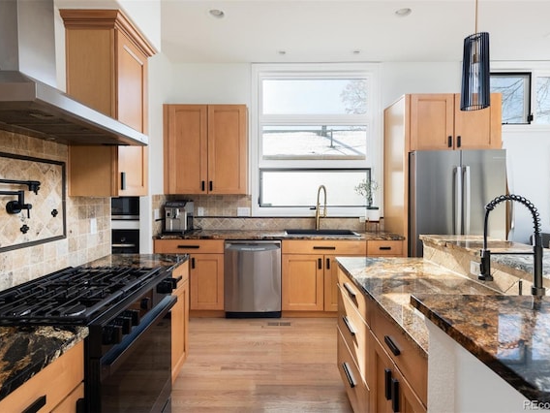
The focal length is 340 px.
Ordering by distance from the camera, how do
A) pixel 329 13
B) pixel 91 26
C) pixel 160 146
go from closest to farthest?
pixel 91 26 < pixel 329 13 < pixel 160 146

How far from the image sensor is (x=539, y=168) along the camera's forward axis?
4292mm

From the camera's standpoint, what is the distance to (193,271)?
3672 millimetres

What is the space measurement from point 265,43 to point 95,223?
255 cm

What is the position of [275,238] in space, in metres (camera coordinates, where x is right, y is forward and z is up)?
(0.00, 3.66, -0.34)

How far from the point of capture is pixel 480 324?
705mm

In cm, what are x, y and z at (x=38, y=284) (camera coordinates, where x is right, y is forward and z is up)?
(-117, 170, -39)

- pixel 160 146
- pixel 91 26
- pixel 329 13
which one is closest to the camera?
pixel 91 26

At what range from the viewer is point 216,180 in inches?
155

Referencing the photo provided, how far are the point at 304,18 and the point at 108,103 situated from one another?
2031mm

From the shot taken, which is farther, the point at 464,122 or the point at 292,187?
the point at 292,187

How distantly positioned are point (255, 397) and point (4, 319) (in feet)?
5.30

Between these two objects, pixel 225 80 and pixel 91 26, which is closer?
pixel 91 26

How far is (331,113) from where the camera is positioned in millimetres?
4311

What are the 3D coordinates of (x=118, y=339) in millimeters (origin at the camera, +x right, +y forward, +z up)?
(-585, 1282, -498)

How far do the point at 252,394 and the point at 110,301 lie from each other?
1381 millimetres

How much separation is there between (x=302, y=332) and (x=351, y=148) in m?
2.30

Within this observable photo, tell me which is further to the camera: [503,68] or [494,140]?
[503,68]

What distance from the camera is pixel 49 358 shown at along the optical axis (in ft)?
3.21

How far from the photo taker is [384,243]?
362 centimetres

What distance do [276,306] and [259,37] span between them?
2824mm

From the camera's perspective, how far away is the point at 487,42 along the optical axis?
75.7 inches

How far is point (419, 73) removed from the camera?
4230 mm
